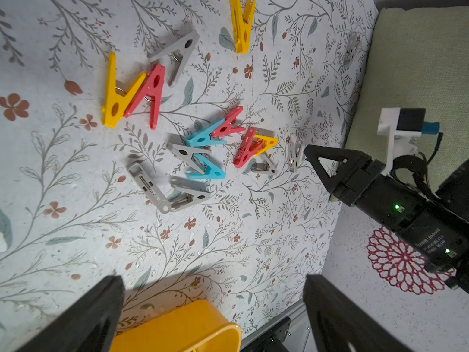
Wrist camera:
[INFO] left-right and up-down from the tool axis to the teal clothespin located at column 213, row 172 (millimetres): left by 7, down by 28
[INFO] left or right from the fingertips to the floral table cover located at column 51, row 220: left
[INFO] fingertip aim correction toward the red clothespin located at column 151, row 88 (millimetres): left by 62, up by 68
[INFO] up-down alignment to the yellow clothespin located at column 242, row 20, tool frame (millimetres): up by 128
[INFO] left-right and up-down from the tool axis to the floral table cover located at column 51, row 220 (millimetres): left by 143, down by 25
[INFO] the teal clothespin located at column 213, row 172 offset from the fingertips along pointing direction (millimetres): 166
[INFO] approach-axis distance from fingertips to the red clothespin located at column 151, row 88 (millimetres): 137
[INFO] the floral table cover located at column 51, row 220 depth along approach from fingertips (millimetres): 75
